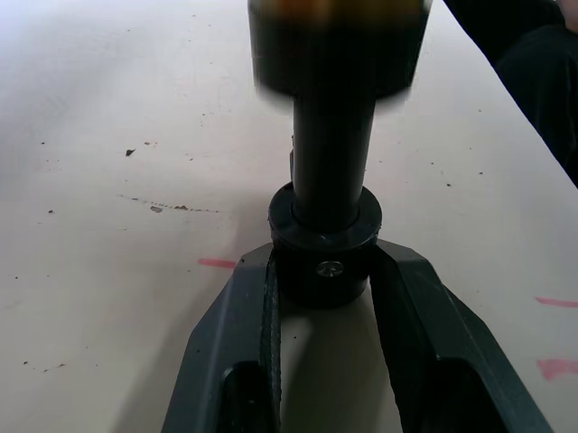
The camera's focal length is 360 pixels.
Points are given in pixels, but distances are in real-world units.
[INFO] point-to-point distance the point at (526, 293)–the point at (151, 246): 117mm
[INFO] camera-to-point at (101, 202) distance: 125mm
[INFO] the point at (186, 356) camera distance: 60mm
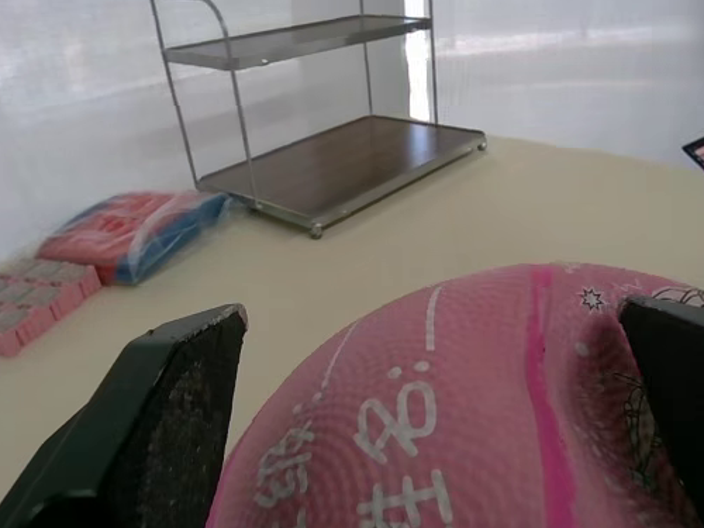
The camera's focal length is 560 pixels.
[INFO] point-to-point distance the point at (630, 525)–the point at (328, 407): 48mm
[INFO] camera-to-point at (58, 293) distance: 449mm
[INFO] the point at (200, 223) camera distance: 524mm
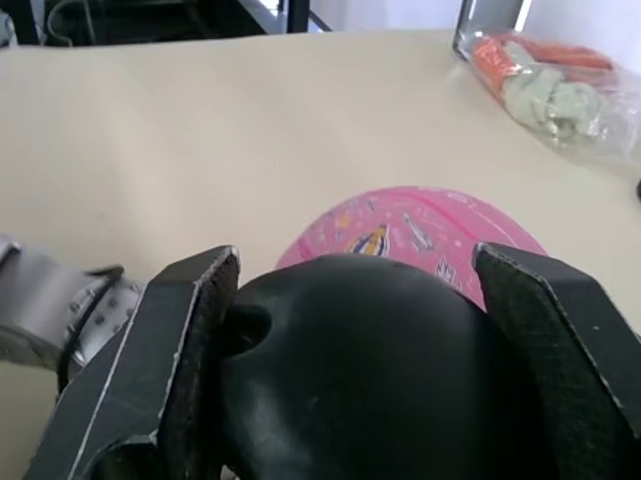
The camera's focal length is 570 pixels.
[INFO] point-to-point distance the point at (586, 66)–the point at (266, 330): 757mm
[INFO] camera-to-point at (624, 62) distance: 839mm
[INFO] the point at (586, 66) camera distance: 713mm
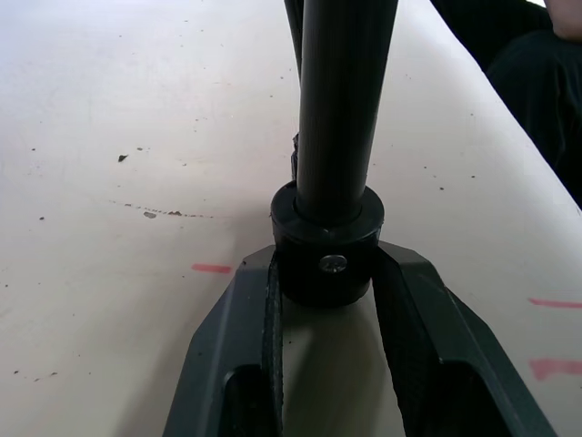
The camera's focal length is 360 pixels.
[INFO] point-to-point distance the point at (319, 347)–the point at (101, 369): 55mm
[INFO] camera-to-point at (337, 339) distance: 96mm
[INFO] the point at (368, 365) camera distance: 91mm
